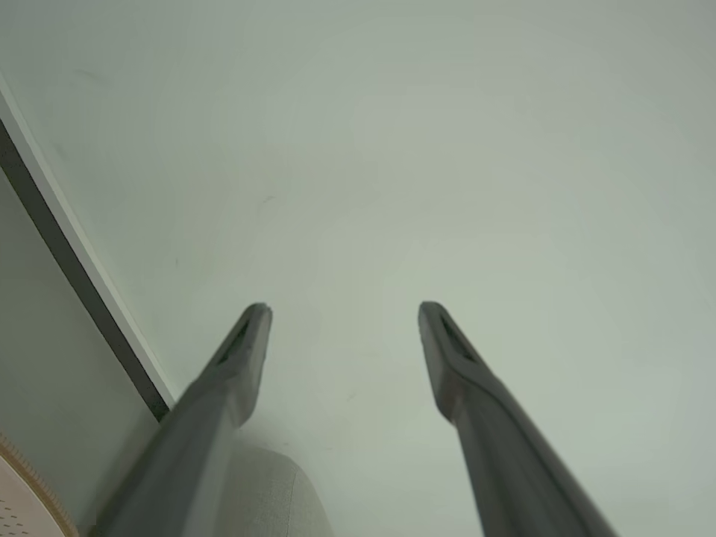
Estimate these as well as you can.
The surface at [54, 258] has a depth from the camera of 57 cm.
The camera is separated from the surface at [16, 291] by 49 cm.
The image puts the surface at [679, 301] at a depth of 64 cm.
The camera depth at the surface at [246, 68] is 46 cm.
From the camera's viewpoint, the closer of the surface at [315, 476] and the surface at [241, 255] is the surface at [241, 255].
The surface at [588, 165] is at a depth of 54 cm.
